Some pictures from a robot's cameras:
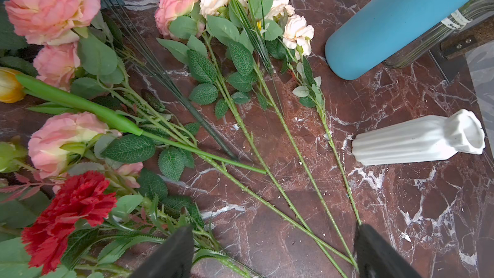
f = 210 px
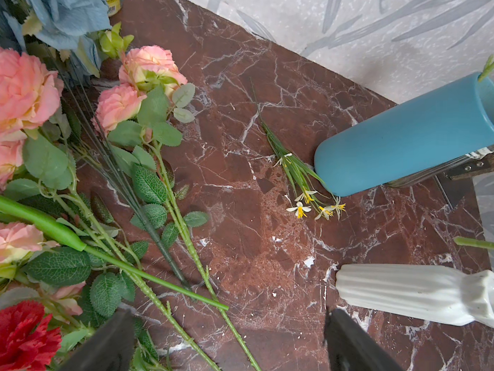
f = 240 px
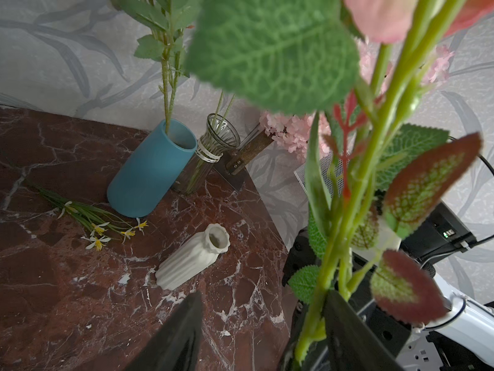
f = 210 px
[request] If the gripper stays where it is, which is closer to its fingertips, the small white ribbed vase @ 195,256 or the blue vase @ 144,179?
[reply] The small white ribbed vase.
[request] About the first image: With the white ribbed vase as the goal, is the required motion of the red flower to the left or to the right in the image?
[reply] Right.
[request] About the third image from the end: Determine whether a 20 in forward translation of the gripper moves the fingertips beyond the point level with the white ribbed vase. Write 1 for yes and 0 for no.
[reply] 1
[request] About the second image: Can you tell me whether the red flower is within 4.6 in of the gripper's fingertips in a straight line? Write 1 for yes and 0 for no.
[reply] 0
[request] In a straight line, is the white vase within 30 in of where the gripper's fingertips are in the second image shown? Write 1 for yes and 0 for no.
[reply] 1
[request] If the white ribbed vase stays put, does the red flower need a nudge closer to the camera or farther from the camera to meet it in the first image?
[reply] Farther.
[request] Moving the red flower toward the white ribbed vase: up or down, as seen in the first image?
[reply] Up.
